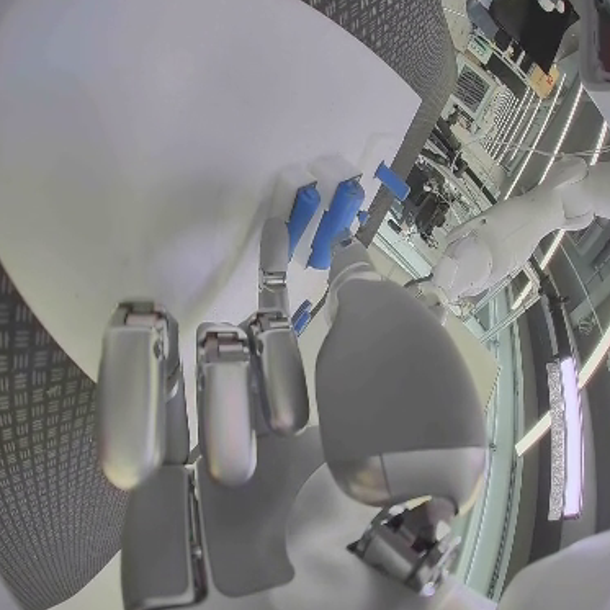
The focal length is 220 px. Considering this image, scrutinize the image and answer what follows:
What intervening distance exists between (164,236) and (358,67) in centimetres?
12.8

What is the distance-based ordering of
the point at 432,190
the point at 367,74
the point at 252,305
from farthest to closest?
the point at 432,190, the point at 252,305, the point at 367,74

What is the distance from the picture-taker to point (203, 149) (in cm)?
6.5

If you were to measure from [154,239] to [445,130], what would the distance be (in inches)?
33.36

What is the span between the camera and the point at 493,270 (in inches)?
12.16

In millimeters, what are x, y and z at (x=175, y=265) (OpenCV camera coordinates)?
(-56, -13, 85)

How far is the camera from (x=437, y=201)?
1497 mm

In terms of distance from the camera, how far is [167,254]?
0.078 m

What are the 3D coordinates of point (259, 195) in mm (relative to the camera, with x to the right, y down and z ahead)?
(-23, -44, 105)

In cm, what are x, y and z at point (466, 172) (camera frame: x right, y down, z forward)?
(58.2, -38.0, 60.4)

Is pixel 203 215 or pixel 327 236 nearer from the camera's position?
pixel 203 215

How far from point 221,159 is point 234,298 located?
86 millimetres

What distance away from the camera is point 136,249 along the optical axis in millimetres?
64

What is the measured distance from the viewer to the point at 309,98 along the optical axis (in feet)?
0.289

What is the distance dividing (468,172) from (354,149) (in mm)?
760

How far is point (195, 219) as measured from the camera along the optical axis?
0.081 m

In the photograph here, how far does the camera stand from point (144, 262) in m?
0.070

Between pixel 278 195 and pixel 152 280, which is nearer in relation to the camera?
pixel 152 280

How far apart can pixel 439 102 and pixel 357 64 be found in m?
0.443

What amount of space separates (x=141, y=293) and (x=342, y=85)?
13.2cm

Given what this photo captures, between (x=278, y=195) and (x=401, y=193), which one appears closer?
(x=278, y=195)

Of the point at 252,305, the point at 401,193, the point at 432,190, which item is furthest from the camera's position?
the point at 432,190

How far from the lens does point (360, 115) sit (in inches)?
5.30
